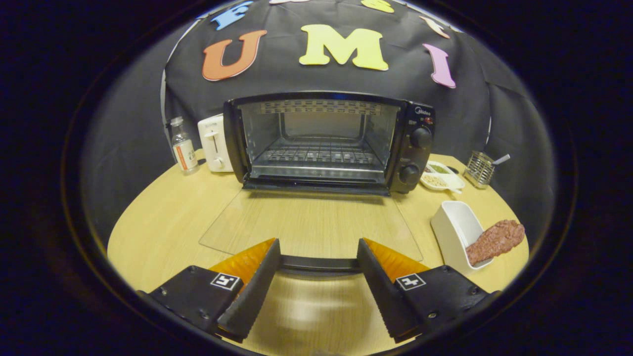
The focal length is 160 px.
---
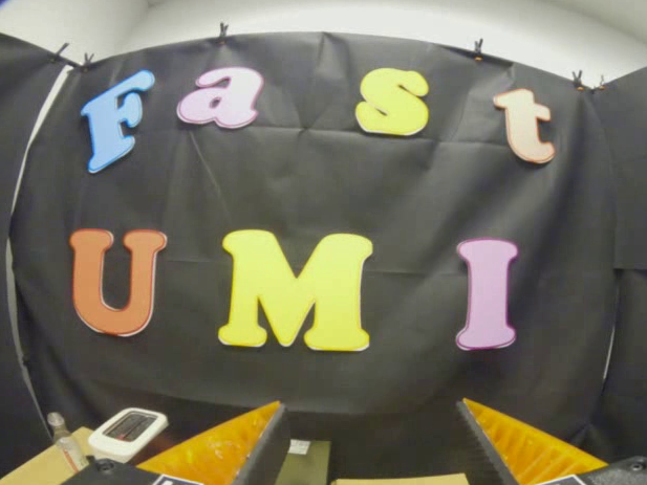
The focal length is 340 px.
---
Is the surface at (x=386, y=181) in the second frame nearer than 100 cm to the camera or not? Yes
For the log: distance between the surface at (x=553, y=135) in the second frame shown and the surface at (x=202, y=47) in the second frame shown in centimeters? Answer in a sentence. In the real scene, the surface at (x=553, y=135) in the second frame shown and the surface at (x=202, y=47) in the second frame shown are separated by 114.4 cm, point to point.
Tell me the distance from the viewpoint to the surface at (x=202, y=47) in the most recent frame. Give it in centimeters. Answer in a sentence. Looking through the camera, the surface at (x=202, y=47) in the most recent frame is about 88.4 cm away.
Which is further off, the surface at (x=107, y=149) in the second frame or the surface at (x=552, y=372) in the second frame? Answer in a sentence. Of the pair the surface at (x=107, y=149) in the second frame and the surface at (x=552, y=372) in the second frame, the one farther out is the surface at (x=107, y=149) in the second frame.
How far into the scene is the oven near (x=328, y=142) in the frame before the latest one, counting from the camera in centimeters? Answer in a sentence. The z-distance from the camera to the oven near (x=328, y=142) in the frame before the latest one is 42.5 cm.
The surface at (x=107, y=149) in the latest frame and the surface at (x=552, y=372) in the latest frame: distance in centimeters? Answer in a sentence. Going straight from the surface at (x=107, y=149) in the latest frame to the surface at (x=552, y=372) in the latest frame covers 146.6 cm.
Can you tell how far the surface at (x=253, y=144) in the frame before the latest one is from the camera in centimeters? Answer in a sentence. The surface at (x=253, y=144) in the frame before the latest one sits 27.7 cm from the camera.
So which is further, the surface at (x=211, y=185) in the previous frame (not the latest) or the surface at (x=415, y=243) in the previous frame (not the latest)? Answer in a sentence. Ranking the surface at (x=211, y=185) in the previous frame (not the latest) and the surface at (x=415, y=243) in the previous frame (not the latest) by depth, the farther comes out as the surface at (x=211, y=185) in the previous frame (not the latest).
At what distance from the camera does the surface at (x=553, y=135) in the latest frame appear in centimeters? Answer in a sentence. The camera sees the surface at (x=553, y=135) in the latest frame at a depth of 77.1 cm.
